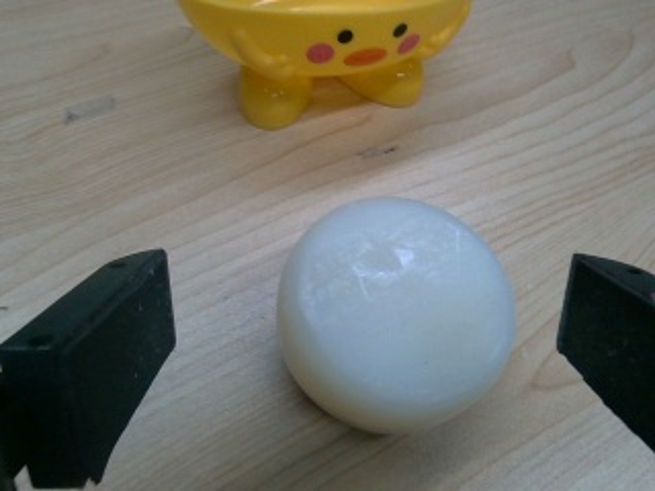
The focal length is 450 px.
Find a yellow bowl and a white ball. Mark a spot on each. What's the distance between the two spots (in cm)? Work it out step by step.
Yellow bowl: pixel (361, 41), depth ~ 15.7 cm
White ball: pixel (398, 299), depth ~ 11.4 cm
Offset across the image ~ 8.6 cm
Depth offset = 15.7 - 11.4 = 4.3 cm
Total distance = sqrt(offset across the image**2 + depth offset**2) = sqrt(8.6**2 + 4.3**2) = 9.6 cm
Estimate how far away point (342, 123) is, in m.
0.200
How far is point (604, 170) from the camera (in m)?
0.200
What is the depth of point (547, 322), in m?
0.157
